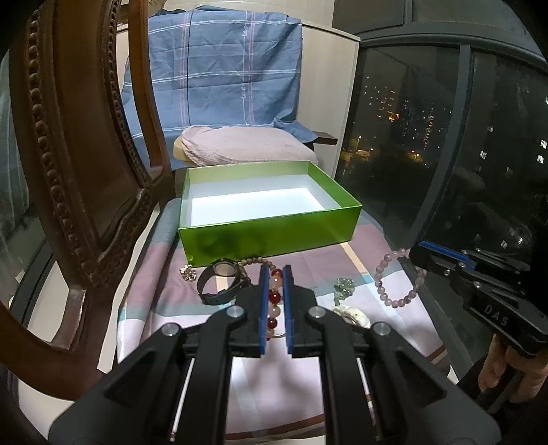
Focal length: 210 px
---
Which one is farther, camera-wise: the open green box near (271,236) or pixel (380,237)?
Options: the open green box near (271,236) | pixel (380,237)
pixel (380,237)
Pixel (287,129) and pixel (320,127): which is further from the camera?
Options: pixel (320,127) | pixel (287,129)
pixel (320,127)
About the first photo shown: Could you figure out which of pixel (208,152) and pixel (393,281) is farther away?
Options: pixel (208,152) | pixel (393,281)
pixel (208,152)
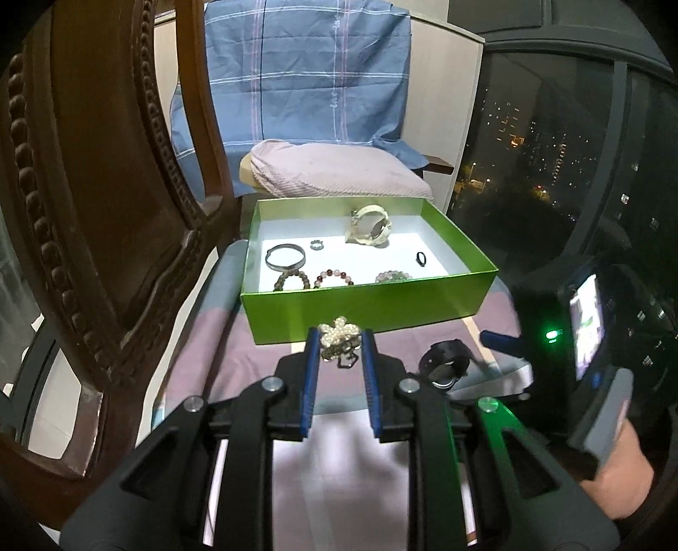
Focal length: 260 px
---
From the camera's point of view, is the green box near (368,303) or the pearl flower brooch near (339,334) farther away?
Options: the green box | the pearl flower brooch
the green box
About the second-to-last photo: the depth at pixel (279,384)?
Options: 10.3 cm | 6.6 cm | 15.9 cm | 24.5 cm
15.9 cm
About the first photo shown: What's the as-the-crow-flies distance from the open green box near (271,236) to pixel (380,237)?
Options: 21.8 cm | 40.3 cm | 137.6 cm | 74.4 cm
21.8 cm
